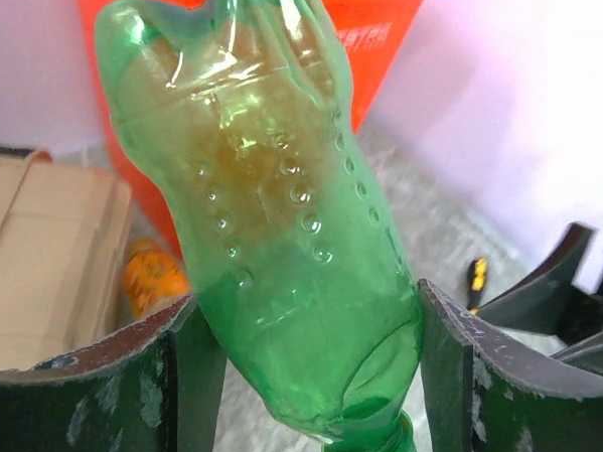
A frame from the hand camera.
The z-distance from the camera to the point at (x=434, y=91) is 0.786 metres.
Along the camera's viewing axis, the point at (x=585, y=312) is 0.322 metres out.
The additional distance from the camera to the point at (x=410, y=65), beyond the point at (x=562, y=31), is 0.213 metres.
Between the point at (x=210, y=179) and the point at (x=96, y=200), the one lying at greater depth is the point at (x=96, y=200).
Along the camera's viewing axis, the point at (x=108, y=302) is 0.341 metres out.
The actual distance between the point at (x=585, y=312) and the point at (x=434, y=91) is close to 0.562 metres.
